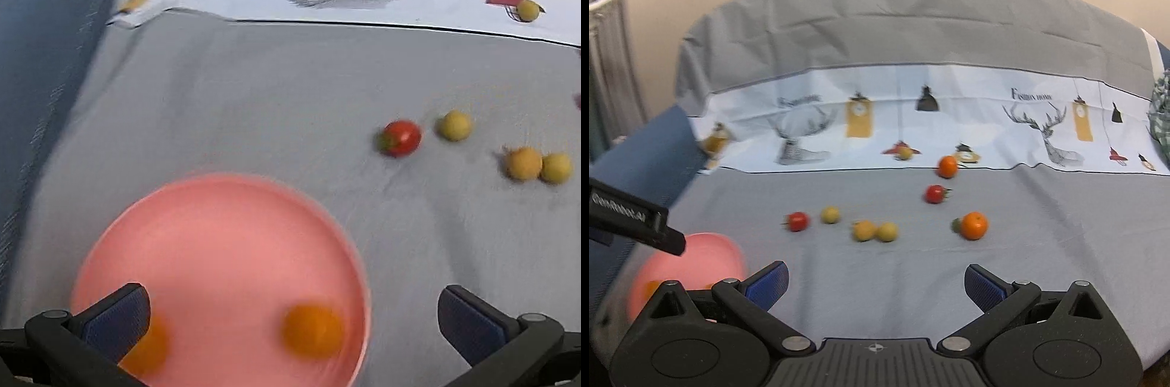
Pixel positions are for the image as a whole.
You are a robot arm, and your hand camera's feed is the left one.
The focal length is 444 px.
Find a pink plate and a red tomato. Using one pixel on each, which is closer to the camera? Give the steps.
Pink plate: at (219, 237), depth ≈ 31.7 cm
Red tomato: at (400, 138), depth ≈ 35.3 cm
Depths: 31.7 < 35.3
Closer: pink plate
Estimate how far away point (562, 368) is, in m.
0.079
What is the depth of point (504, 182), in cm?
34.4
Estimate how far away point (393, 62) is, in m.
0.421
